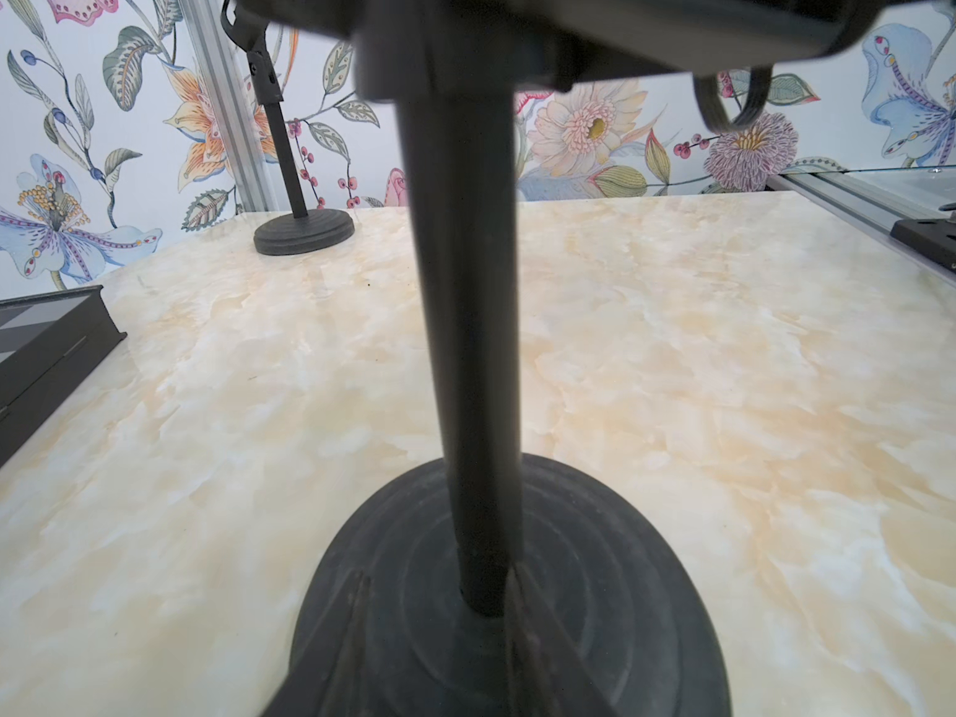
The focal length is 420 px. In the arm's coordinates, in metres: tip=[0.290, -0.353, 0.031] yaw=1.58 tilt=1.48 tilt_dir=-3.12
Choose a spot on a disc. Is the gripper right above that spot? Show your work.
Disc: pixel (677, 692)
Going straight down, the gripper lands at: (445, 628)
Offset right in the image ~ 0.052 m
Offset up in the image ~ -0.011 m
Image right, in the arm's axes = (cos(yaw), sin(yaw)) = (cos(1.58), sin(1.58)) = (-0.009, 1.000)
Image up, in the arm's axes = (-sin(yaw), cos(yaw)) = (-1.000, -0.009)
Move = offset right * image right + offset up * image up = 0.052 * (-0.009, 1.000) + (-0.011) * (-1.000, -0.009) = (0.011, 0.052) m
Target = tip + move = (0.290, -0.353) + (0.011, 0.052) = (0.301, -0.301) m
Length of the move = sqrt(0.011**2 + 0.052**2) = 0.053 m
Lined up (within 0.02 m)? 0.053 >= 0.02, so no
